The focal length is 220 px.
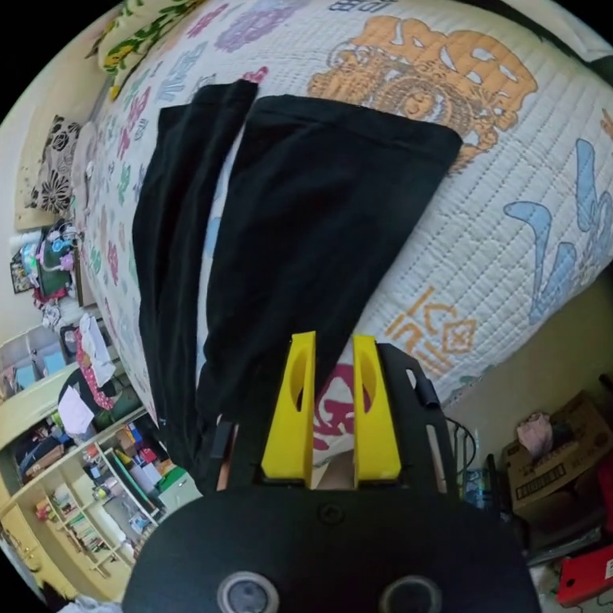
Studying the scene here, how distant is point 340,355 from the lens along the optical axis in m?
0.173

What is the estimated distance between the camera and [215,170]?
0.654 ft

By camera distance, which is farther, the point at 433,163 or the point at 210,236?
the point at 210,236

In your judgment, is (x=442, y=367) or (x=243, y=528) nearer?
(x=243, y=528)

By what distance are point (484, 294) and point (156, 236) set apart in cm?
34.9

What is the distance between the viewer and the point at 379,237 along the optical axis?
0.462ft

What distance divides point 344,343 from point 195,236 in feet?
0.638

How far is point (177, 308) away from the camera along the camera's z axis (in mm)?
286

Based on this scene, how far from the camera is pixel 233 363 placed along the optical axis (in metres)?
0.233

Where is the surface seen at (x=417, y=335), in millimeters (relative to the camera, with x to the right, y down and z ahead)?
(76, 18, 141)

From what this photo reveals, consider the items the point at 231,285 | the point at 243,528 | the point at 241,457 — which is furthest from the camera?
the point at 231,285

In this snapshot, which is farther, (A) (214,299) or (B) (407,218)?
(A) (214,299)

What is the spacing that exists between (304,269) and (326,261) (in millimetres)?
19

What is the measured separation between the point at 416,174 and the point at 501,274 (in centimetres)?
8.1

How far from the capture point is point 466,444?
1.705 ft

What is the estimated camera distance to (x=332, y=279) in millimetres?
164

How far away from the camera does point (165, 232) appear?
0.252 meters

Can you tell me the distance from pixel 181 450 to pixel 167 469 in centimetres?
188.5

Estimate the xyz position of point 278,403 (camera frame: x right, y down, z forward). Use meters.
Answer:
(-0.011, 0.035, 0.077)

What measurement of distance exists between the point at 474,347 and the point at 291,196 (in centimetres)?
17.1

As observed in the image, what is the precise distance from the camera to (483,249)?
10.7 cm

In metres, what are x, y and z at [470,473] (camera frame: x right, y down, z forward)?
(0.556, 0.558, 0.487)

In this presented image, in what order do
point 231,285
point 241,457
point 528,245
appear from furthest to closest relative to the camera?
point 231,285 → point 528,245 → point 241,457
